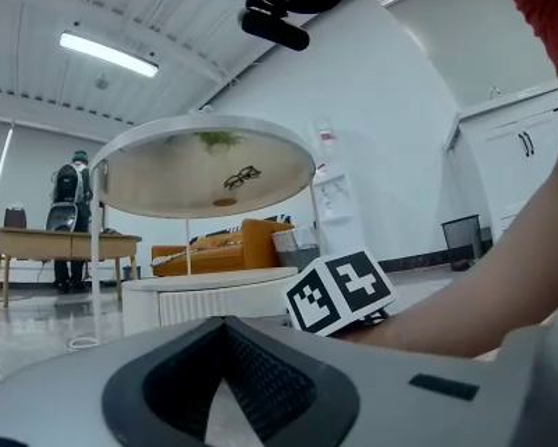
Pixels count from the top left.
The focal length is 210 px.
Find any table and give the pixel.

<191, 301>

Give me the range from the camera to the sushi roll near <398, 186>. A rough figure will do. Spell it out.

Not found.

